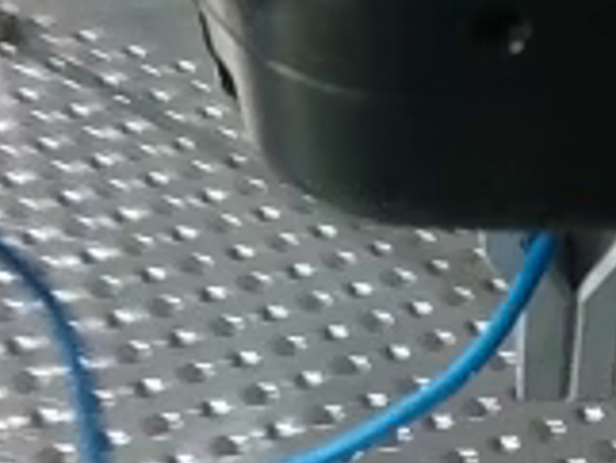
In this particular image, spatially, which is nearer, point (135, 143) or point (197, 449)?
point (197, 449)

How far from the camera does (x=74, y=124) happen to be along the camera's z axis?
16.64 inches

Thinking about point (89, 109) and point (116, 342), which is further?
point (89, 109)

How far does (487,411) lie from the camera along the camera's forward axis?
33.2 centimetres

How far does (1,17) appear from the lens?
46.3 centimetres

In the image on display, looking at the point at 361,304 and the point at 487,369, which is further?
the point at 361,304

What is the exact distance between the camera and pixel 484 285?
36.7 cm

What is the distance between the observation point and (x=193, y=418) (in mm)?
329

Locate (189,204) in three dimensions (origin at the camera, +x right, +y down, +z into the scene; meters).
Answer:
(-0.038, -0.009, 0.394)

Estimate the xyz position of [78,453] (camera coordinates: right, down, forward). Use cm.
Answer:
(-6.1, 6.0, 32.1)

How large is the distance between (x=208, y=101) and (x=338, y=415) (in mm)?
150

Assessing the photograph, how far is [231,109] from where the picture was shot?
430 millimetres

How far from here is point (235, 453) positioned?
32.5cm

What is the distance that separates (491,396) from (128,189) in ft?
0.471

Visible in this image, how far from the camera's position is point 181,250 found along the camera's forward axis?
377mm

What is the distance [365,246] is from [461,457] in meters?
0.086

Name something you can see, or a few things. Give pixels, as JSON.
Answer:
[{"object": "blue cable", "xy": [304, 461]}]

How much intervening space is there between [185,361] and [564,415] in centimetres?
11.1
